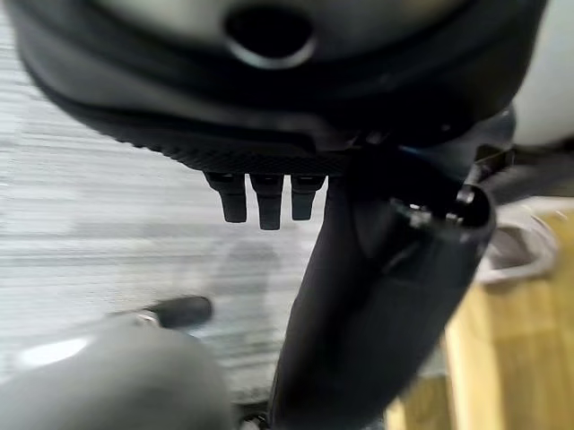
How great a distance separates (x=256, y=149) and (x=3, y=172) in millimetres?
664

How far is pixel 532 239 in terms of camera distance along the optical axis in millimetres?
352

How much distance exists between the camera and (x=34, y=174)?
485 millimetres

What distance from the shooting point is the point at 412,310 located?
2.47 inches

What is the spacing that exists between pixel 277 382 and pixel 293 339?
0.03 meters

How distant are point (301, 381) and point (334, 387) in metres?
0.01

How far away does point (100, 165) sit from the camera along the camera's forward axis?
0.51 meters

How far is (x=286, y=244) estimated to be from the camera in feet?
1.93

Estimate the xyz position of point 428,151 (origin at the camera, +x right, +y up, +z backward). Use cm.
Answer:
(2.9, 1.6, -6.0)

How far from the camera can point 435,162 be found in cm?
6.1

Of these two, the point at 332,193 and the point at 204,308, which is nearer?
the point at 332,193

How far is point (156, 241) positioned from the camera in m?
0.52

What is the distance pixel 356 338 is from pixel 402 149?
0.05 m

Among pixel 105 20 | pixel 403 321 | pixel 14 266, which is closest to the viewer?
pixel 105 20

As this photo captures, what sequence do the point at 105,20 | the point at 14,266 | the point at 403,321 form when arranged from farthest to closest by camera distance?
the point at 14,266 > the point at 403,321 > the point at 105,20

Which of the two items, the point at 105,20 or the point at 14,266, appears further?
the point at 14,266

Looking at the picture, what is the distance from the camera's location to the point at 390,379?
0.242 ft

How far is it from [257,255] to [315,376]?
1.631 ft

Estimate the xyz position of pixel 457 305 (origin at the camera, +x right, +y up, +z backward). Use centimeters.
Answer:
(3.8, -1.9, -6.5)

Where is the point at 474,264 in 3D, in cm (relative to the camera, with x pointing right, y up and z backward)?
(3.9, -0.9, -6.0)

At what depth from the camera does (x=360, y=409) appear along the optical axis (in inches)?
3.16

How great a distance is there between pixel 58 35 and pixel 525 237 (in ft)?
1.51

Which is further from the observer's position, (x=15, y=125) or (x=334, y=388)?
(x=15, y=125)
